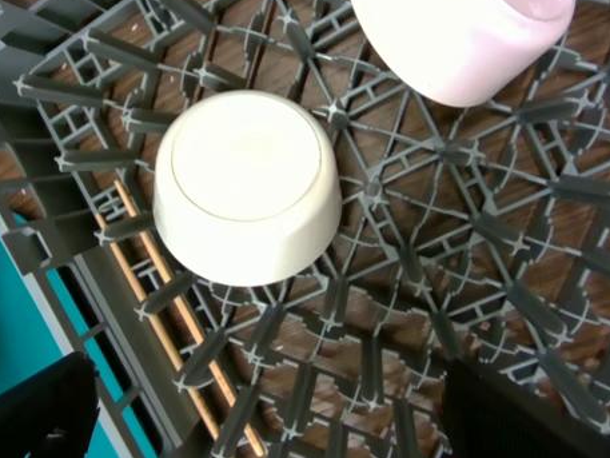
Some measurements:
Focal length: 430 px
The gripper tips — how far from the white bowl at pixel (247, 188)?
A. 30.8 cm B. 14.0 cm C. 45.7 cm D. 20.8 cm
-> B
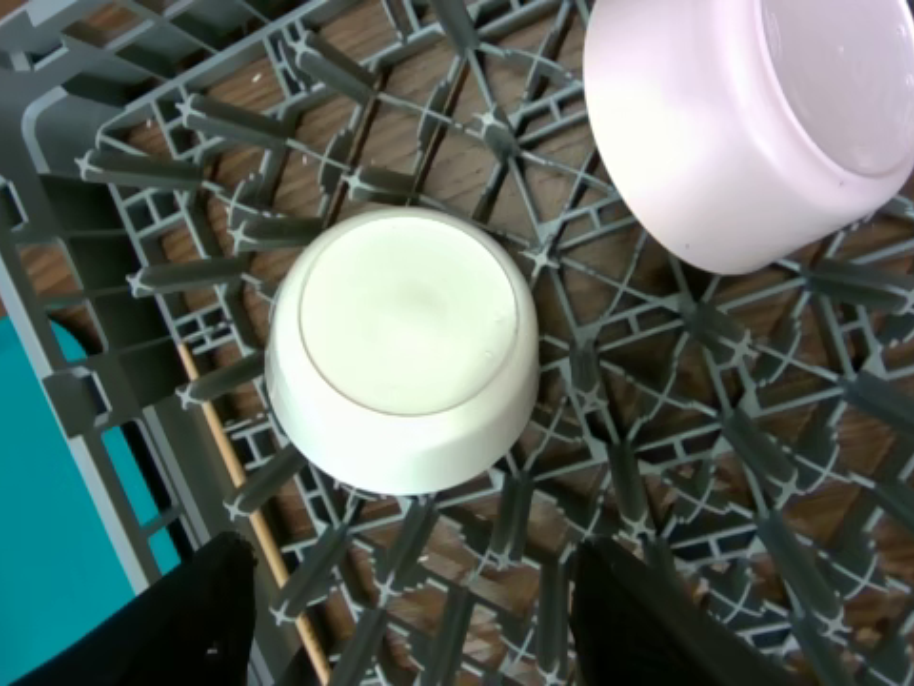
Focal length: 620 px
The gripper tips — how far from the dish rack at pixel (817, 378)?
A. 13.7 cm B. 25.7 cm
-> B
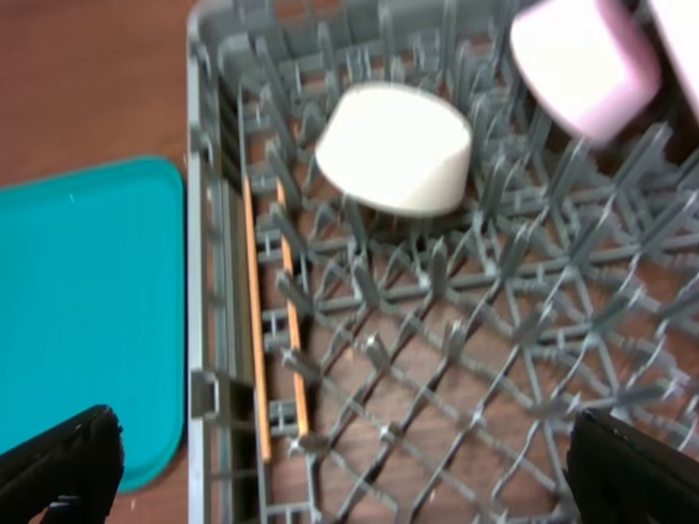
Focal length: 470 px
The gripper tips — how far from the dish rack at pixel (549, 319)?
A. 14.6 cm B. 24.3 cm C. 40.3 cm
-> B
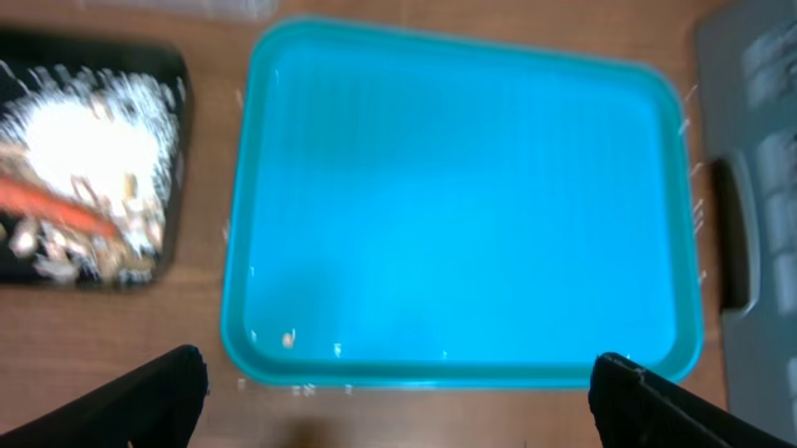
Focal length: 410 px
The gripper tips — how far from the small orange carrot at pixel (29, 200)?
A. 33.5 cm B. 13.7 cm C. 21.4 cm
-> A
